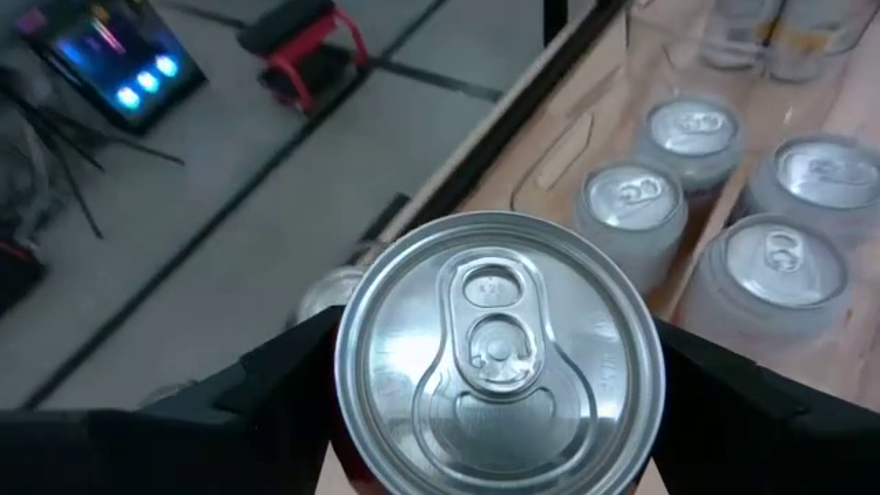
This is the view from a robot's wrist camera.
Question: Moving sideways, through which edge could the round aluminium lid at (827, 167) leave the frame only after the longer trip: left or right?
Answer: left

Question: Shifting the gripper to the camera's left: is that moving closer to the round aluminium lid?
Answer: no

